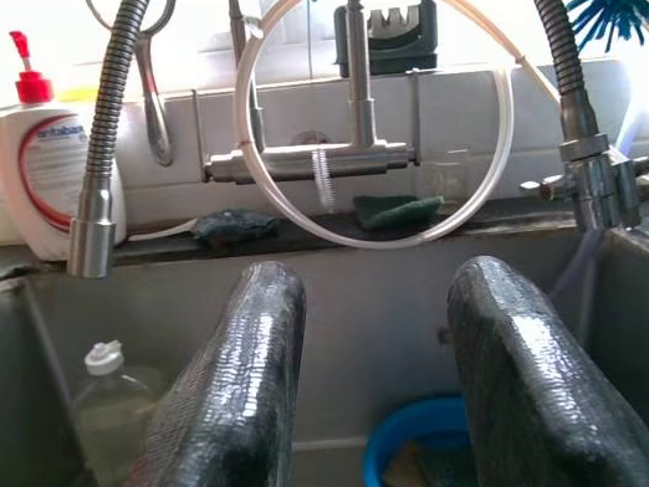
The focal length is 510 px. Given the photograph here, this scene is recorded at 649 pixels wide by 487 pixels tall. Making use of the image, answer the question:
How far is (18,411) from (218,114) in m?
0.30

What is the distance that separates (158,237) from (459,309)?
0.41 meters

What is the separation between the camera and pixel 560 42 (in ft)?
0.85

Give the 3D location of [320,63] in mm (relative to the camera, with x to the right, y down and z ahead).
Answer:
(-4, -162, 448)

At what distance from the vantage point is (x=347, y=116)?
442 millimetres

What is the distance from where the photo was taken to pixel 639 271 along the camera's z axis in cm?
35.8

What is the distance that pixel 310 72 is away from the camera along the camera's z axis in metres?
0.45

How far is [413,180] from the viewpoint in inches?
17.47

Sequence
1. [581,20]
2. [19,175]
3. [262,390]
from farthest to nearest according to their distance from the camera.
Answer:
[19,175] → [581,20] → [262,390]

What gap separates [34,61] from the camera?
42.0 cm

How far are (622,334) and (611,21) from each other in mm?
245

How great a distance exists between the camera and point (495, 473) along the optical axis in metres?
0.07

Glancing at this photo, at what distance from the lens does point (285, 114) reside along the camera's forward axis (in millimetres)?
456

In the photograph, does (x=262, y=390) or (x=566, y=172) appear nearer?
(x=262, y=390)

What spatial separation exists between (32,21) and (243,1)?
25.8 centimetres

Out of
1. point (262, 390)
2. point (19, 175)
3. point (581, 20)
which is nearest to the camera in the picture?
point (262, 390)

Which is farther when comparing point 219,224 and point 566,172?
point 219,224

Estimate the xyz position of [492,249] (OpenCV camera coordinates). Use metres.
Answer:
(0.148, 0.005, 0.427)

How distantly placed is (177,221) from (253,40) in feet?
0.60

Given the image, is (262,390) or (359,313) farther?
(359,313)

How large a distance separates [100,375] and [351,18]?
352mm

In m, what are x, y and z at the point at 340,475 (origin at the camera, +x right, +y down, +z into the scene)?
(0.014, 0.216, 0.449)

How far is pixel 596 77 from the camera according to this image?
16.68 inches
